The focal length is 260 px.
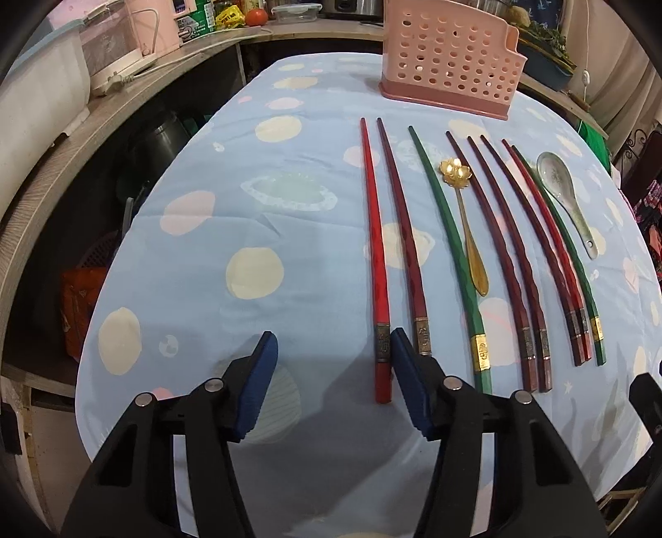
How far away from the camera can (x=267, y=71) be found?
1.076 feet

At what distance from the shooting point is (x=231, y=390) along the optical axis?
0.075 meters

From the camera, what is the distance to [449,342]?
0.122m

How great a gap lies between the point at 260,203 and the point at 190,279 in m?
0.070

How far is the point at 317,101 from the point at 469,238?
0.223 metres

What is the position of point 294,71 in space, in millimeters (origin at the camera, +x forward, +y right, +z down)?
(314, -59, -313)

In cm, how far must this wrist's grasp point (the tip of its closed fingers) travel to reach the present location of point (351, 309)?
1.7

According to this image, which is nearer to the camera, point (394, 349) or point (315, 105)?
point (394, 349)

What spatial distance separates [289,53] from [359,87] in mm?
417

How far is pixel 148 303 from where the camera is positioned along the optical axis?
13.3 centimetres

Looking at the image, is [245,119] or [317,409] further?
[245,119]

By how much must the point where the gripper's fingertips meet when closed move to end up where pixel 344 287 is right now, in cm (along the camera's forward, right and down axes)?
(0.8, 0.7, -2.5)

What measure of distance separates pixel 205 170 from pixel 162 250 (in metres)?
0.083

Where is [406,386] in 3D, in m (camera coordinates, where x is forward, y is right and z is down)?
(0.087, 0.028, 0.045)

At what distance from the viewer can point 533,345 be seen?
116 mm

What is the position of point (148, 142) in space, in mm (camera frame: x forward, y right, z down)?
(360, -364, -250)

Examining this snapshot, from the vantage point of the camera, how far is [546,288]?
13.4 centimetres

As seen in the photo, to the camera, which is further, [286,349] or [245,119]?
[245,119]

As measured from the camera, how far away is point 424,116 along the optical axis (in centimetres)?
23.2

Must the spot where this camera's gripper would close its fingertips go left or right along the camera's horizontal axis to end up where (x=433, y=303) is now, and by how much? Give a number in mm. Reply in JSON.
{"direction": "right", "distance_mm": 57}

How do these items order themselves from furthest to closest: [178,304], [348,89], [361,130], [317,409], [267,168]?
[348,89]
[361,130]
[267,168]
[178,304]
[317,409]

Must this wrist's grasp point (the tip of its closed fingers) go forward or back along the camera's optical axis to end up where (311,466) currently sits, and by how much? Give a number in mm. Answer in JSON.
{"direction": "back", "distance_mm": 37}

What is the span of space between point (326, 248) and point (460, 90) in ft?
0.892

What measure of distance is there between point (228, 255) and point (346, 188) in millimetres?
93

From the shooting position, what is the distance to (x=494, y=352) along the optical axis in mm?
117

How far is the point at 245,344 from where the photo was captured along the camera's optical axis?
0.123 m

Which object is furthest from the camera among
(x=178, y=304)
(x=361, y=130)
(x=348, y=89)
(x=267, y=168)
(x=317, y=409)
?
(x=348, y=89)
